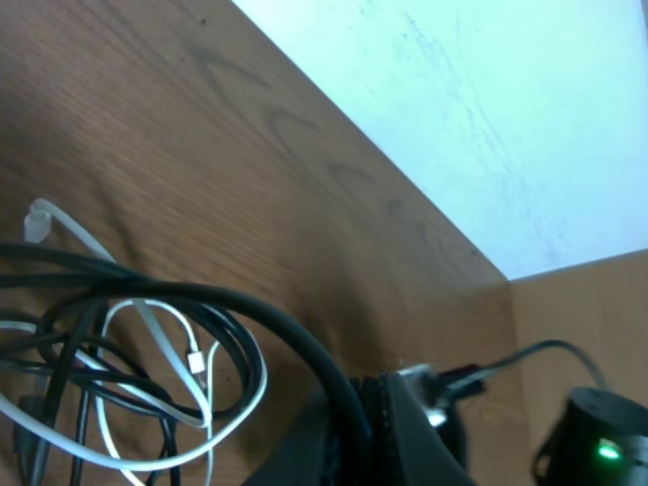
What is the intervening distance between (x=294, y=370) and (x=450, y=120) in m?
0.414

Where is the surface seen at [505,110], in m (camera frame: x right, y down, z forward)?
(0.254, -0.186, 0.592)

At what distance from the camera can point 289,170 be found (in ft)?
1.537

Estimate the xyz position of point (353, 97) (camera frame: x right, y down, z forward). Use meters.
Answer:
(0.040, -0.193, 0.582)

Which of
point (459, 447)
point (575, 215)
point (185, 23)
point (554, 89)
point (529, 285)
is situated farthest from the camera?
point (529, 285)

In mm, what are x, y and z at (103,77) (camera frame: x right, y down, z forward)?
(-157, -118, 325)

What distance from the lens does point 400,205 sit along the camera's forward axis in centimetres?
66.6

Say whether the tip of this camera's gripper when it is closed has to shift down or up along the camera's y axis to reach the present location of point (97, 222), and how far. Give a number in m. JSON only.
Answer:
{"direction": "up", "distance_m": 0.047}

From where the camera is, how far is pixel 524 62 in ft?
1.723

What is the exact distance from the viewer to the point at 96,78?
1.051 feet

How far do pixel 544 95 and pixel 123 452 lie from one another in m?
0.607

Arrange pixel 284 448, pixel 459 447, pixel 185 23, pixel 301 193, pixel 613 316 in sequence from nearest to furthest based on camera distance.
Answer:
pixel 284 448 < pixel 459 447 < pixel 185 23 < pixel 301 193 < pixel 613 316

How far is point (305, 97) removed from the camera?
534 millimetres

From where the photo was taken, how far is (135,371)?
0.286 m

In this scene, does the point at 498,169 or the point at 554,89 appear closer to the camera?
the point at 554,89

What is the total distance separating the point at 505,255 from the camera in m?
0.939

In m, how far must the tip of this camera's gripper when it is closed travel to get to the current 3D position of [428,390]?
0.203

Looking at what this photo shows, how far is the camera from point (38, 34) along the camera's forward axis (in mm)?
296

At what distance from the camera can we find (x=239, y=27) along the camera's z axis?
46.6 centimetres

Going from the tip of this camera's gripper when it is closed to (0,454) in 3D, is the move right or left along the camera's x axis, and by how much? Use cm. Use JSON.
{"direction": "left", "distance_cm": 16.5}

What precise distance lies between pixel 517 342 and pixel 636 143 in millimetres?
493

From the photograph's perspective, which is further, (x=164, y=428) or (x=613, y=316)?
(x=613, y=316)

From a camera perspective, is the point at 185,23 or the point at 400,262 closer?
the point at 185,23

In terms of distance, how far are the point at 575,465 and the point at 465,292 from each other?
57.9 cm

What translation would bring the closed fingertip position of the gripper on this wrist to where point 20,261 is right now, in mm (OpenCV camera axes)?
(-173, -24, 158)

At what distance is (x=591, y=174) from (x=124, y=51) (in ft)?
2.302

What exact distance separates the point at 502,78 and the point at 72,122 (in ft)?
1.594
